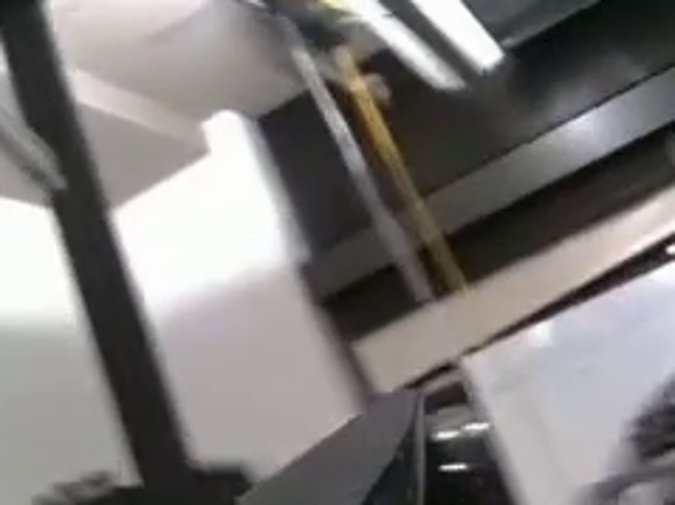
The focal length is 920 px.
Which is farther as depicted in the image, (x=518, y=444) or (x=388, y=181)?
(x=388, y=181)

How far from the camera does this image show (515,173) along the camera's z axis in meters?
3.59

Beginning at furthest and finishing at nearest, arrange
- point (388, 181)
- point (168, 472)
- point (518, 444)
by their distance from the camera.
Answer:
point (388, 181)
point (518, 444)
point (168, 472)

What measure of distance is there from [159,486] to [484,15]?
2993mm

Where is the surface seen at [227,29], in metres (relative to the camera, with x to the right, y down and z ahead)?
(-0.393, -0.837, 3.579)

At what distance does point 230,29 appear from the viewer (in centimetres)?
358.5

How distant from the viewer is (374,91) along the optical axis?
3927 mm

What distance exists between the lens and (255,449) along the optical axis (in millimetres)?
3729

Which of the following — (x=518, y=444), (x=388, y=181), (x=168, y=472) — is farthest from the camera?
(x=388, y=181)

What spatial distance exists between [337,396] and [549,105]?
1484mm

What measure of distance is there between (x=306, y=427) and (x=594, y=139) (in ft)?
5.39

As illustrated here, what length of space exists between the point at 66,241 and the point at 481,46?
1944 millimetres

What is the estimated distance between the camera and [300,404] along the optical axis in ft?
12.61

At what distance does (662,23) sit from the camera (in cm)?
341.6

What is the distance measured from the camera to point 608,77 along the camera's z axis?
3.49m

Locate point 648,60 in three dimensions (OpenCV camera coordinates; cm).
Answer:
(120.5, -74.7, 342.2)

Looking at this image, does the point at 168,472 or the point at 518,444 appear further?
the point at 518,444

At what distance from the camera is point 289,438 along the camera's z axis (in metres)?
3.78

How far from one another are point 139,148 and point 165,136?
0.367ft

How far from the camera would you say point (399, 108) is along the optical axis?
3.87 m

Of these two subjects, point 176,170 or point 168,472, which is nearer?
point 168,472

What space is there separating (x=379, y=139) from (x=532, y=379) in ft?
4.03

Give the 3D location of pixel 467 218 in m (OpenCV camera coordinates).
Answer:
(0.529, -0.135, 3.649)
